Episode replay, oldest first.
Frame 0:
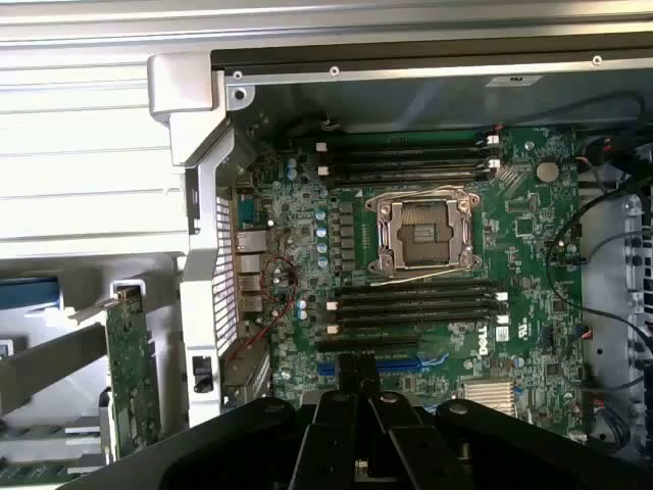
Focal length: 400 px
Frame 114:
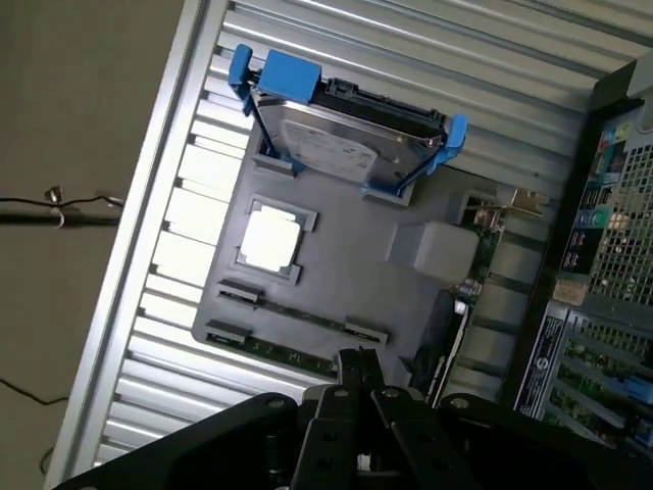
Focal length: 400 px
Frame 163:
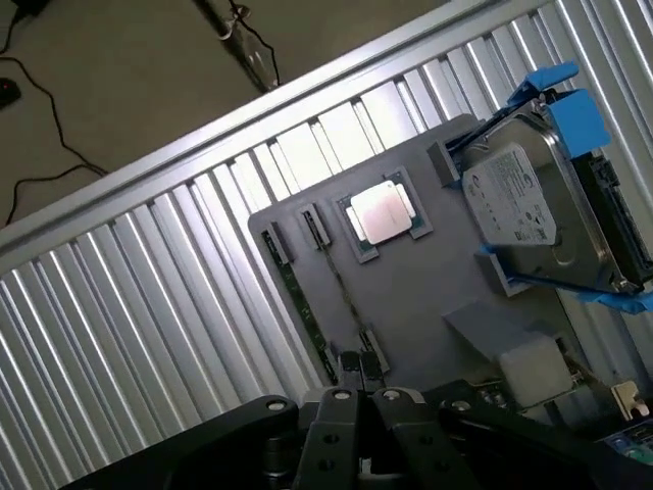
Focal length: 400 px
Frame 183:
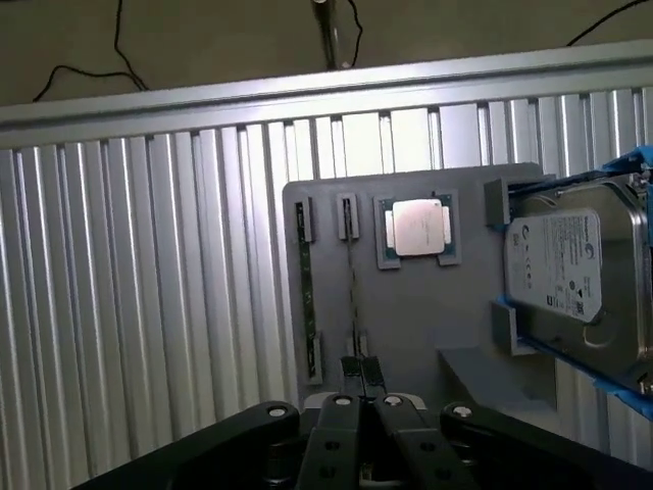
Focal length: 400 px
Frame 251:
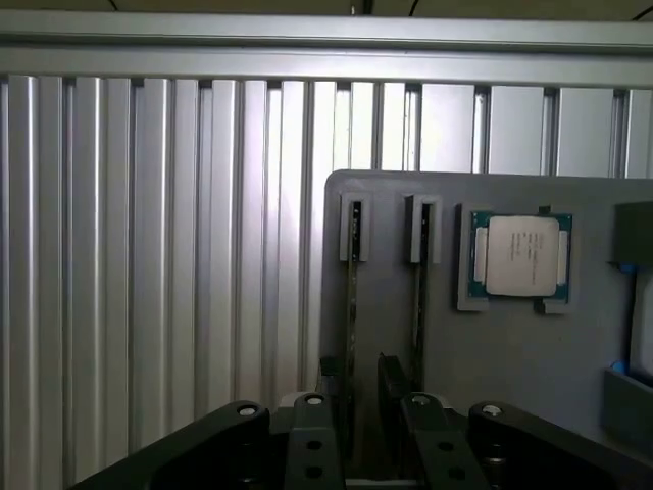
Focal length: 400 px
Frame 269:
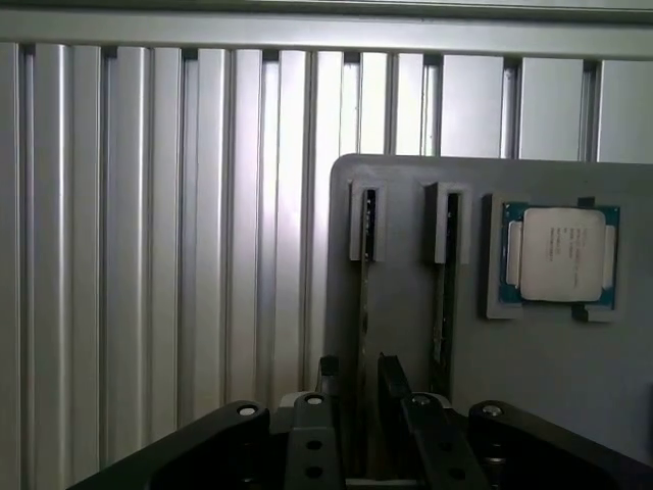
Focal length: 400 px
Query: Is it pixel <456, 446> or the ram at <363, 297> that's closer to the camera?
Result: Pixel <456, 446>
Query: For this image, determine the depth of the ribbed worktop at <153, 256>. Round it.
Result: Around 8 in
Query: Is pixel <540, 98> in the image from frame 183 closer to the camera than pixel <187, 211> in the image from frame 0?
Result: No
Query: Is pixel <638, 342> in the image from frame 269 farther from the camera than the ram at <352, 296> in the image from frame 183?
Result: No
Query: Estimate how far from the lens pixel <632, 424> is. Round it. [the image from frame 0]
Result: Around 14 in
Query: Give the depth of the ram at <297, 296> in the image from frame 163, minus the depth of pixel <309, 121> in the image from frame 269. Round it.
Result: 5 in
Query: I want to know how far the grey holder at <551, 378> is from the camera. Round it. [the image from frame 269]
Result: Around 8 in
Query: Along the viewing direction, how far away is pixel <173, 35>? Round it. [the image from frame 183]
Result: Around 46 in
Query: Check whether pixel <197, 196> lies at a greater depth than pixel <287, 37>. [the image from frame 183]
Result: No
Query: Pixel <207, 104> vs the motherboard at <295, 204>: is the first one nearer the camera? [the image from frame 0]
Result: Yes
